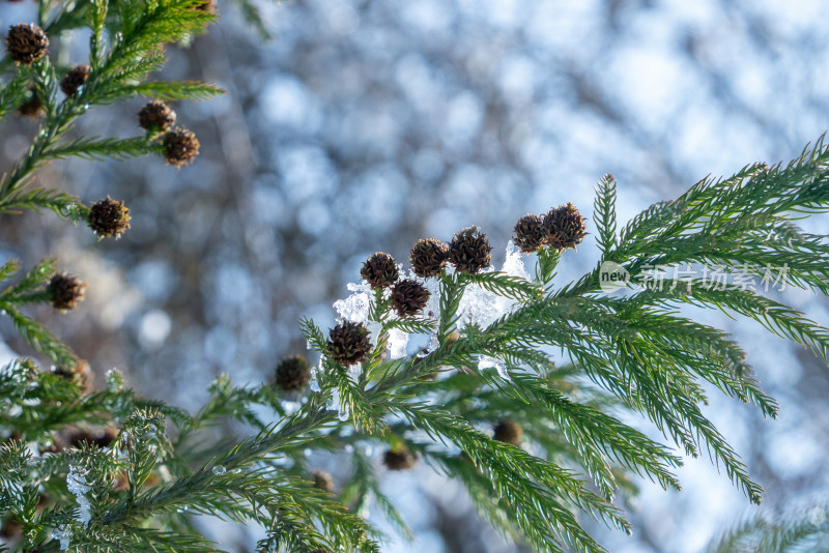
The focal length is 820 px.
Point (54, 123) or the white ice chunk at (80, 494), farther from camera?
Point (54, 123)

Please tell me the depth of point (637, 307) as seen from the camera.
About 35 centimetres

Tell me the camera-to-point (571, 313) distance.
About 34 centimetres

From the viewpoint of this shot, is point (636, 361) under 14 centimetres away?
No

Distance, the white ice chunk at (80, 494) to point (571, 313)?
About 22 centimetres

